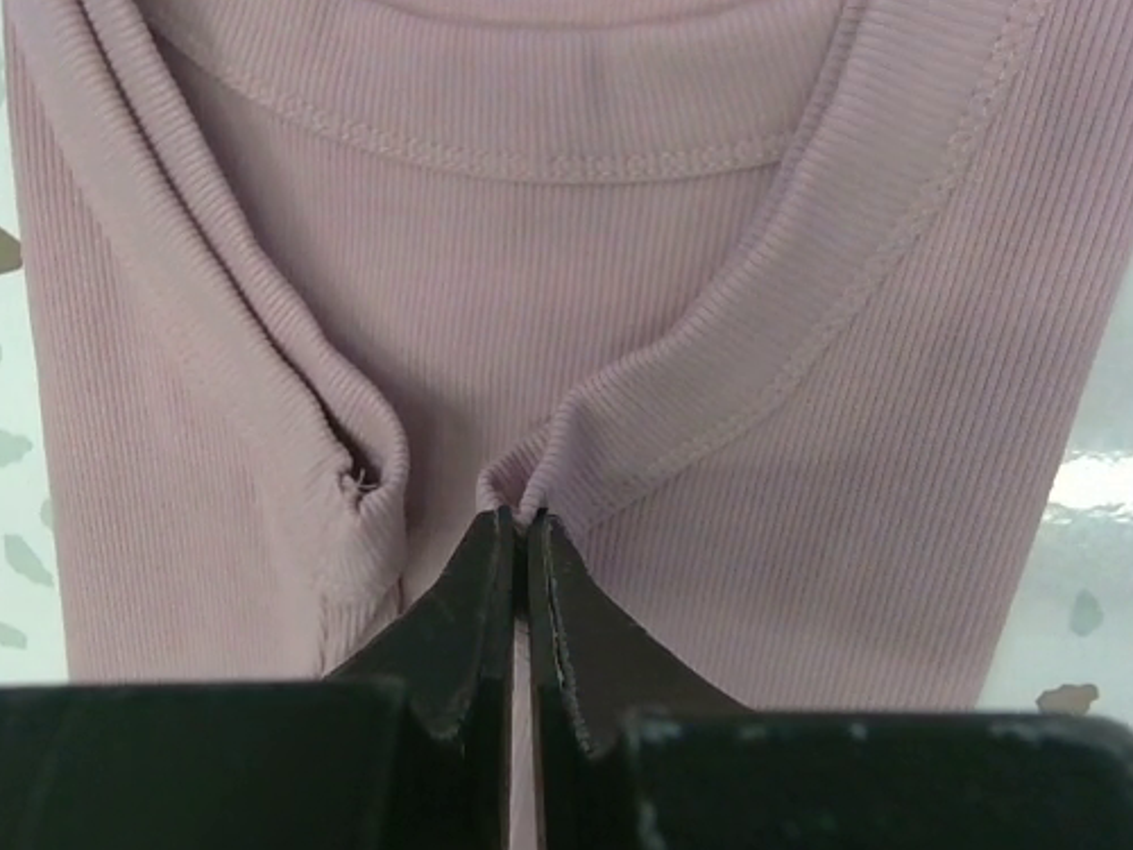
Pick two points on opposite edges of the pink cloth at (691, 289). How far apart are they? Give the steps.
Physical size ≈ 19.8 cm
Endpoints: (30, 289), (1113, 289)
Size in the image = 1113 - 30 = 1083 px
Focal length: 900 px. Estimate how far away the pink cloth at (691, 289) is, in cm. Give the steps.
Depth = focal length · physical size / size in the image = 900 · 19.8 / 1083 = 16.5 cm
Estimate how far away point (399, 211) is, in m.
0.162
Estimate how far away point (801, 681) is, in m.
0.165
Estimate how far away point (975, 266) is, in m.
0.139
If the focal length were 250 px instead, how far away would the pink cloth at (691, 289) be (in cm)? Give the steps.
Depth = focal length · physical size / size in the image = 250 · 19.8 / 1083 = 4.6 cm
